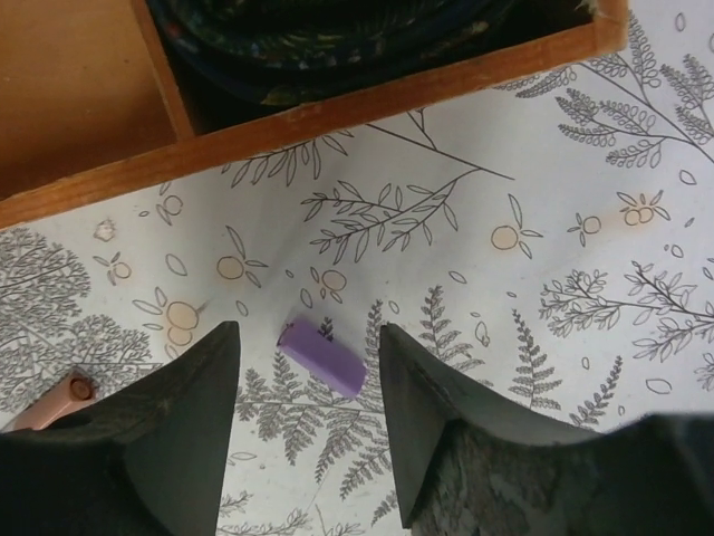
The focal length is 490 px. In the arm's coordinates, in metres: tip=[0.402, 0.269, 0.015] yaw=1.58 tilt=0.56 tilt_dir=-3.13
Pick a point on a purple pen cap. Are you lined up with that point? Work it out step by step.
Purple pen cap: pixel (321, 354)
Where the gripper would land: (308, 312)
Error right in the picture ≈ 0.005 m
Error up in the picture ≈ -0.013 m
Picture right, in the arm's axes = (cos(yaw), sin(yaw)) = (cos(1.58), sin(1.58)) = (-0.009, 1.000)
Picture up, in the arm's axes = (-sin(yaw), cos(yaw)) = (-1.000, -0.009)
Move = error right × picture right + error up × picture up = 0.005 × (-0.009, 1.000) + (-0.013) × (-1.000, -0.009) = (0.013, 0.005) m
New position = tip + move = (0.402, 0.269) + (0.013, 0.005) = (0.415, 0.274) m
Length of the move = √(0.013² + 0.005²) = 0.014 m
Lined up (within 0.02 m)? 0.014 < 0.02, so yes
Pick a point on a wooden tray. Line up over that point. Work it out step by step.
Wooden tray: pixel (19, 112)
Where the gripper would land: (308, 312)
Error right in the picture ≈ -0.082 m
Error up in the picture ≈ 0.065 m
Picture right, in the arm's axes = (cos(yaw), sin(yaw)) = (cos(1.58), sin(1.58)) = (-0.009, 1.000)
Picture up, in the arm's axes = (-sin(yaw), cos(yaw)) = (-1.000, -0.009)
Move = error right × picture right + error up × picture up = -0.082 × (-0.009, 1.000) + 0.065 × (-1.000, -0.009) = (-0.064, -0.083) m
New position = tip + move = (0.402, 0.269) + (-0.064, -0.083) = (0.338, 0.186) m
Length of the move = √((-0.064)² + (-0.083)²) = 0.105 m
Lined up before the move (within 0.02 m)? 0.105 ≥ 0.02, so no
